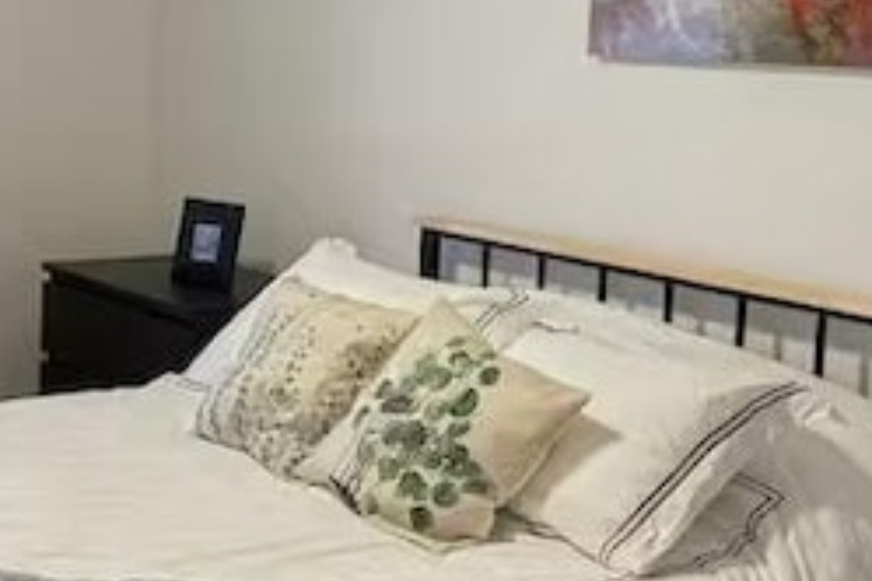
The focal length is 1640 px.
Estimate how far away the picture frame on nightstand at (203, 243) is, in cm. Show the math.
Edge pixels: (213, 199), (200, 290)
Actual size ~ 24.5 cm
Size in the image = sqrt((213 - 200)**2 + (290 - 199)**2) = 92 px
Depth = focal length * actual size / size in the image = 1640 * 24.5 / 92 = 436.7 cm
